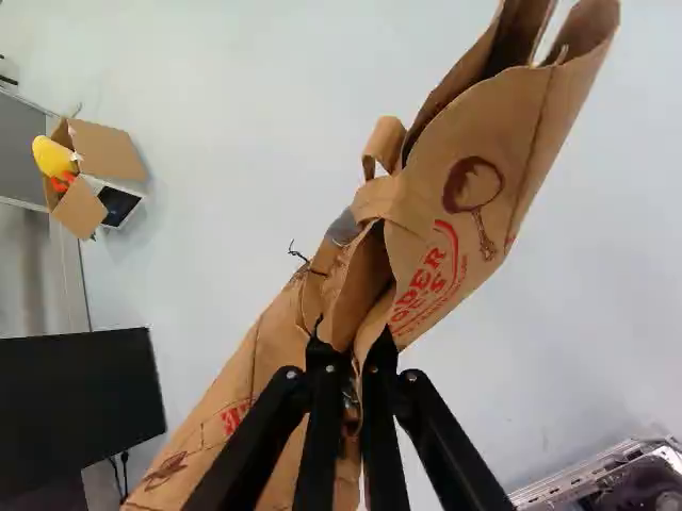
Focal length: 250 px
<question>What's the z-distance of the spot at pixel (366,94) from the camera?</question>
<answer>Depth: 891 millimetres.</answer>
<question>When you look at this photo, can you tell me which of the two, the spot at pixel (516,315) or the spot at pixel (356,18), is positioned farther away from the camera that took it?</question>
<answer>It's the spot at pixel (356,18).</answer>
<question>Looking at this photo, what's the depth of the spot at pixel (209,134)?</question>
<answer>Somewhere near 1152 millimetres.</answer>
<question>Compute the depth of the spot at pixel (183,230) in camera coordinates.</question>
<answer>Maybe 1141 millimetres.</answer>
